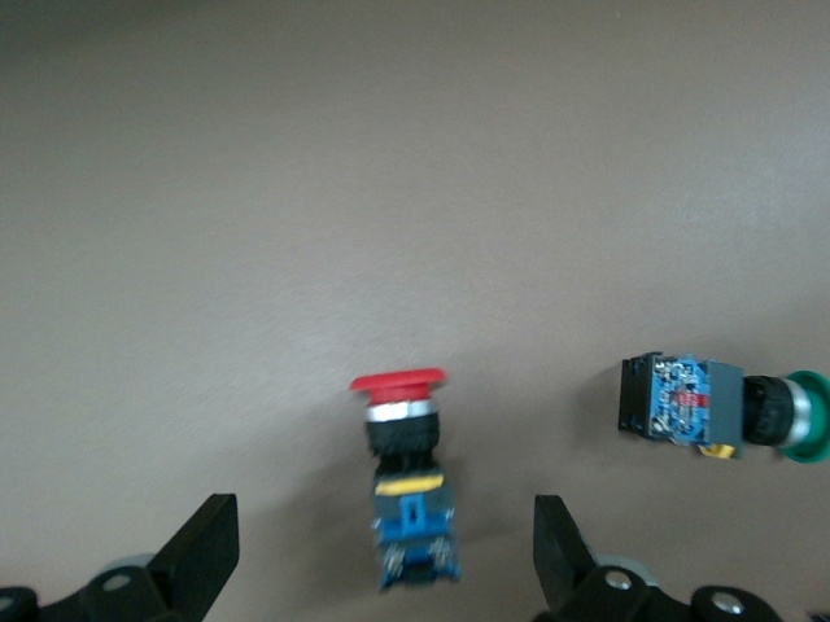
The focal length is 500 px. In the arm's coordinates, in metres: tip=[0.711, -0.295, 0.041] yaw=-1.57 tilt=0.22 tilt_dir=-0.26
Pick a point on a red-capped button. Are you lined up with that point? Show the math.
Red-capped button: pixel (403, 486)
Going straight down, the gripper lands at: (388, 494)
Error right in the image ≈ 0.006 m
Error up in the image ≈ 0.002 m
Image right, in the arm's axes = (cos(yaw), sin(yaw)) = (cos(-1.57), sin(-1.57)) = (0.001, -1.000)
Image up, in the arm's axes = (-sin(yaw), cos(yaw)) = (1.000, 0.001)
Move = error right * image right + error up * image up = 0.006 * (0.001, -1.000) + 0.002 * (1.000, 0.001) = (0.002, -0.006) m
New position = tip + move = (0.711, -0.295) + (0.002, -0.006) = (0.713, -0.301) m
Distance to move = sqrt(0.002^2 + (-0.006)^2) = 0.006 m
Lined up (within 0.02 m)? 0.006 < 0.02, so yes
